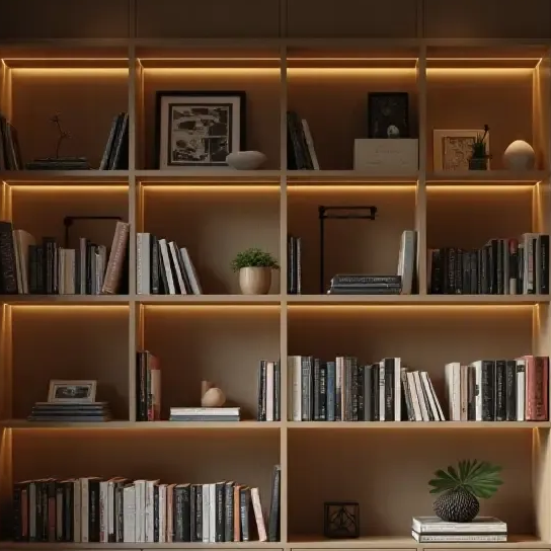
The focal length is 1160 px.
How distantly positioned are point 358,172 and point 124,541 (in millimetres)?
1904

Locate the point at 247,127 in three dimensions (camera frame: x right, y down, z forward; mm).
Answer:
(-128, -685, 5432)

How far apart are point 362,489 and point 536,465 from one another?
31.7 inches

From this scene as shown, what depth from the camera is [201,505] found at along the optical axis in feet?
16.3

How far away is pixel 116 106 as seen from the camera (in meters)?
5.50

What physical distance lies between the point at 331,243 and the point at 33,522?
1840 millimetres

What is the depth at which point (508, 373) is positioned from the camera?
5.06 m

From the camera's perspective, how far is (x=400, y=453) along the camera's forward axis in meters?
5.30

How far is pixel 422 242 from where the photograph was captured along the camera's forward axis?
5.06 meters

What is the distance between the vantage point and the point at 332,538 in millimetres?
5099

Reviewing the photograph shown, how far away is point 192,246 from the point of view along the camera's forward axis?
5.40 metres

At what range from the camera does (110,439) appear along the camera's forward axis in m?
5.32

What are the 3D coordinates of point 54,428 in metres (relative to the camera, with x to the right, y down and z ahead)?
(-1.01, 0.70, 5.24)

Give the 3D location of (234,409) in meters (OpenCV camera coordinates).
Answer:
(-0.18, 0.58, 5.00)

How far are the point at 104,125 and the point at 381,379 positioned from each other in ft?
5.77

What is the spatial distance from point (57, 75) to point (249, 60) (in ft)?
3.03

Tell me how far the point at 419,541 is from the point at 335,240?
1.44m

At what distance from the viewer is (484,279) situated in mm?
5097
